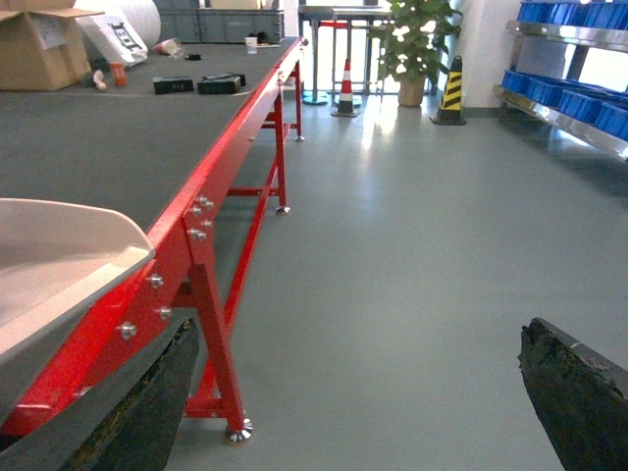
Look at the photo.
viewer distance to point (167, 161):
81.5 centimetres
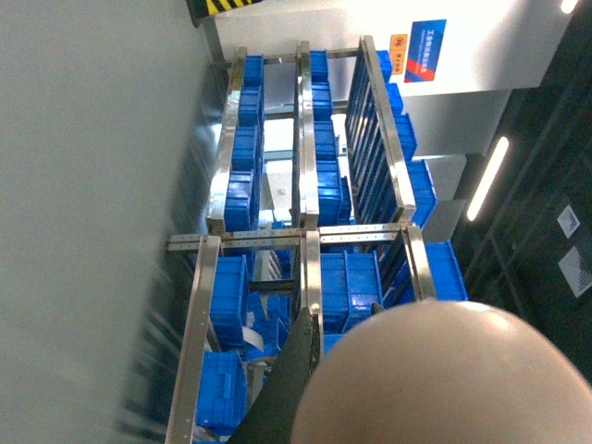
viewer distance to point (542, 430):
6.2 centimetres
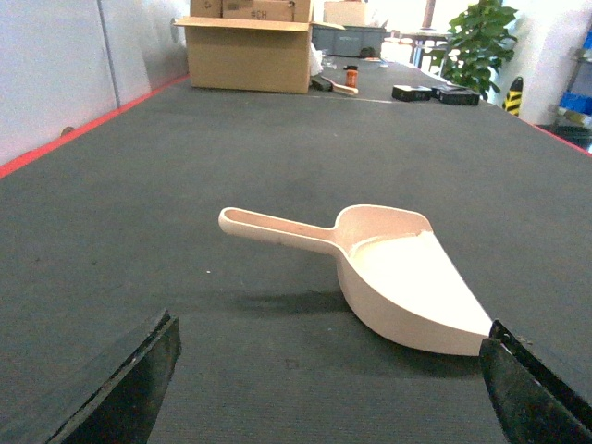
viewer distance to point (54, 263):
44.8 centimetres
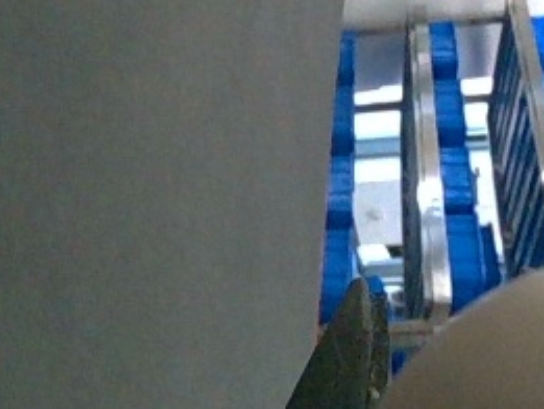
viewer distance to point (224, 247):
58.9 centimetres
